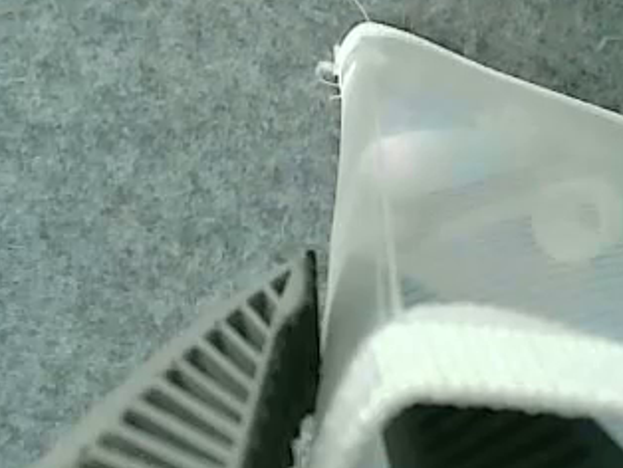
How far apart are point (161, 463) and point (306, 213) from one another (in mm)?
188

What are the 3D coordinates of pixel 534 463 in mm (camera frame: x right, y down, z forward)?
(23, 24, 94)

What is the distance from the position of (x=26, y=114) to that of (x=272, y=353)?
0.185m

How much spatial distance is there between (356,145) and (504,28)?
0.064 metres

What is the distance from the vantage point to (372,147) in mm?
272

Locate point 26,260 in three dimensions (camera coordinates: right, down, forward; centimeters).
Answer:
(-8.2, 0.7, 27.6)

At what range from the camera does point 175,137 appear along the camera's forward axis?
0.278 metres

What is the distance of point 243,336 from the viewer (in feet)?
0.392

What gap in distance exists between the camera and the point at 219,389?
0.353 feet

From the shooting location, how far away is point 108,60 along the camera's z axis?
0.903 feet

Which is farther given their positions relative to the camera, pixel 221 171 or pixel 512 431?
pixel 221 171

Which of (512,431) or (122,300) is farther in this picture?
(122,300)

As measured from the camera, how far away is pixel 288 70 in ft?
0.917

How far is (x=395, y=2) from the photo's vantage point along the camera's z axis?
28.1cm

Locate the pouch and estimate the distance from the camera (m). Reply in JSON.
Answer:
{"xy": [580, 240], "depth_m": 0.273}

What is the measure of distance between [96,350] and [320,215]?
7.7 centimetres

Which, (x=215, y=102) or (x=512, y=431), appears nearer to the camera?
(x=512, y=431)

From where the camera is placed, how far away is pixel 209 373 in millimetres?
110
